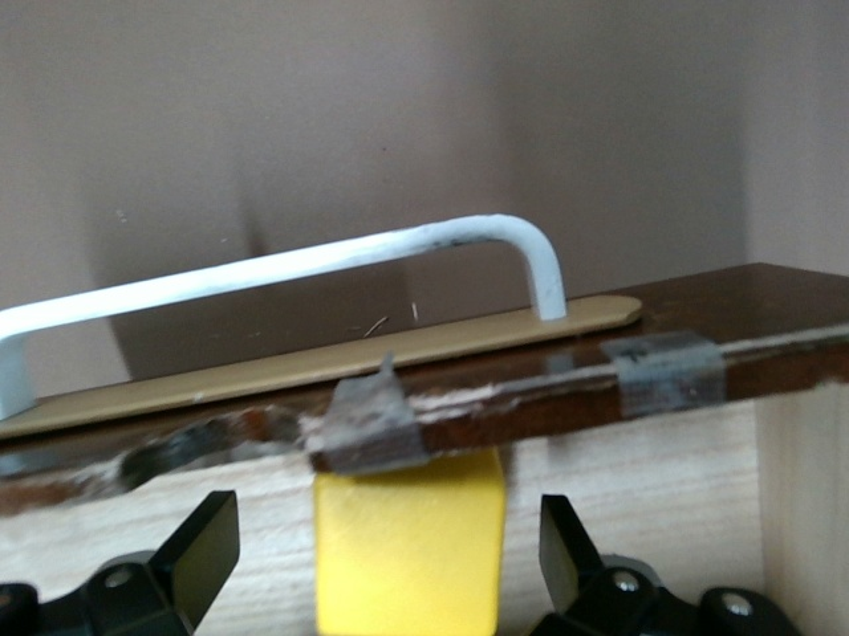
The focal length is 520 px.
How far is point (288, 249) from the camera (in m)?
0.28
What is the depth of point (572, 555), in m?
0.12
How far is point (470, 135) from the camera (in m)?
0.26
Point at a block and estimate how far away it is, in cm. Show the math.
Position in the image: (407, 542)
Opposite edges: (315, 542), (502, 542)
Apparent size = 502 - 315 = 187 px
Physical size ≈ 5.5 cm
Depth = focal length * physical size / apparent size = 520 * 5.5 / 187 = 15.3 cm
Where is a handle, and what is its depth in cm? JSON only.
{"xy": [305, 259], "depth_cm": 14.3}
